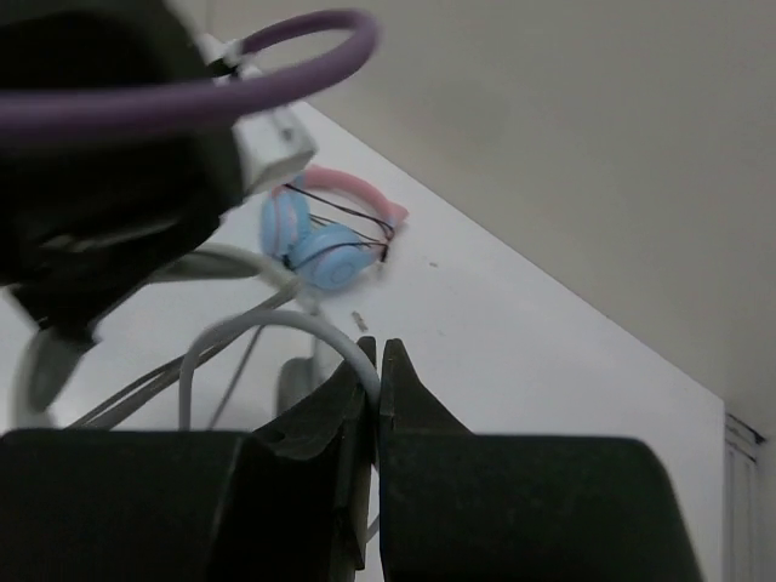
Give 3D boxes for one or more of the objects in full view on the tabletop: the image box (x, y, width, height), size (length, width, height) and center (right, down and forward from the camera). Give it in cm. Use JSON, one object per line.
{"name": "blue and pink headphones", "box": [261, 166, 148, 124], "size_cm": [21.1, 16.1, 7.6], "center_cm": [-7.1, -9.3, 63.9]}

